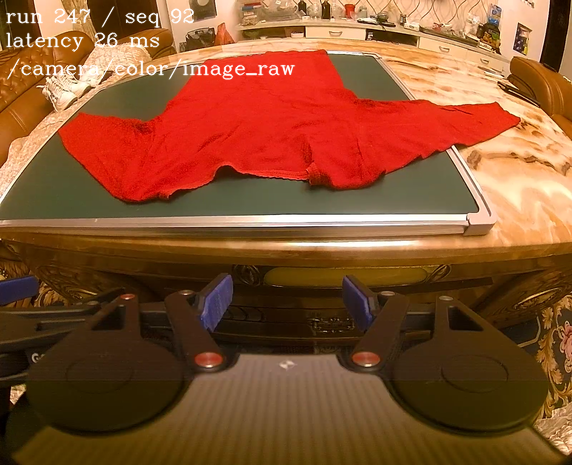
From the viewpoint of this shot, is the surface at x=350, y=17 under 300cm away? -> yes
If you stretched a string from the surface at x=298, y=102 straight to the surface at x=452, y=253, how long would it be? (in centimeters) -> 30.7
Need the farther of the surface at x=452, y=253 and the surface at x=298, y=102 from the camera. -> surface at x=298, y=102
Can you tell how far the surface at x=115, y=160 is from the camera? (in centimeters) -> 32.6
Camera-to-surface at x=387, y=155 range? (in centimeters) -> 28.9
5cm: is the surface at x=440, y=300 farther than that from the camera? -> yes
